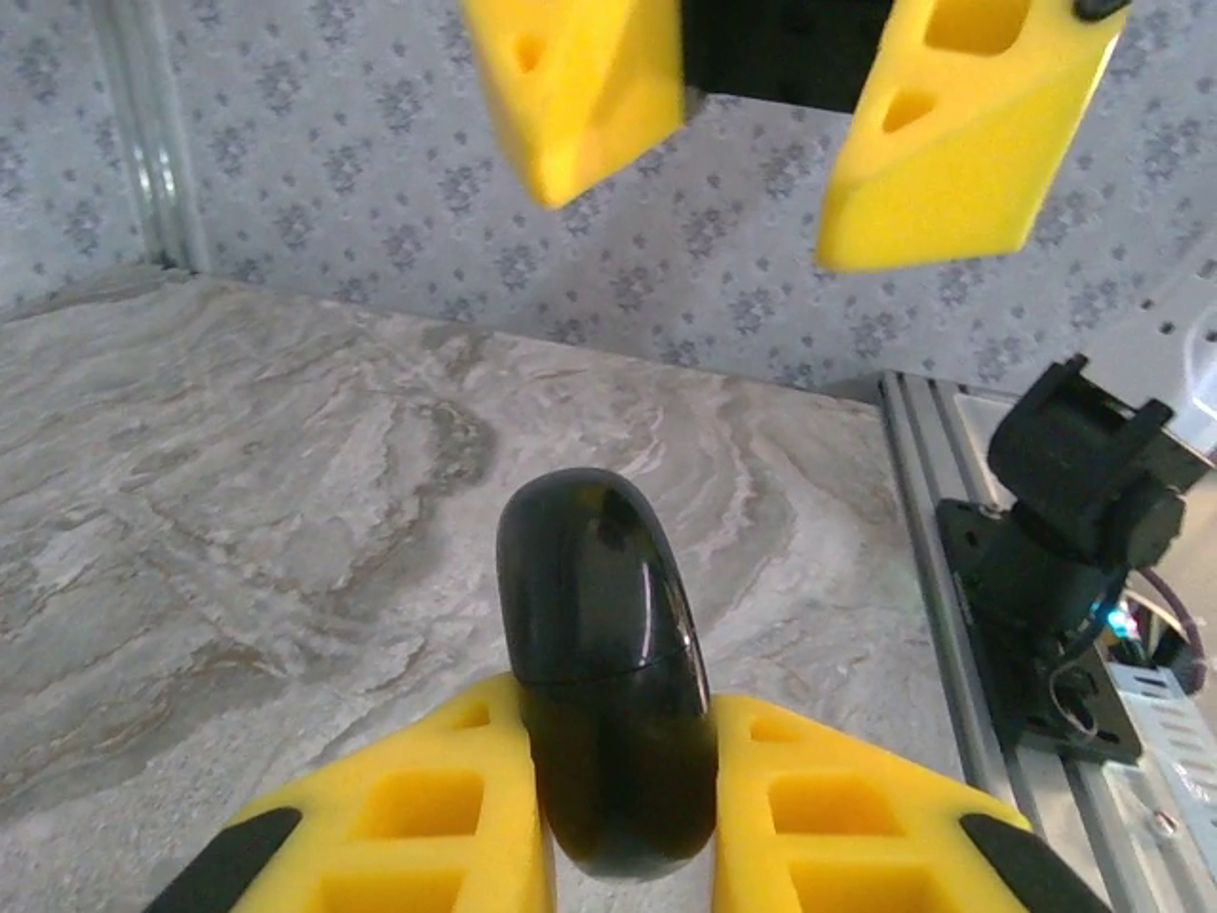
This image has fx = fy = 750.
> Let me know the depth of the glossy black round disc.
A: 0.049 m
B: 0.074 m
B
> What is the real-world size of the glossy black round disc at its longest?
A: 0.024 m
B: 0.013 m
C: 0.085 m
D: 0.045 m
D
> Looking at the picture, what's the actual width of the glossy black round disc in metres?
0.019 m
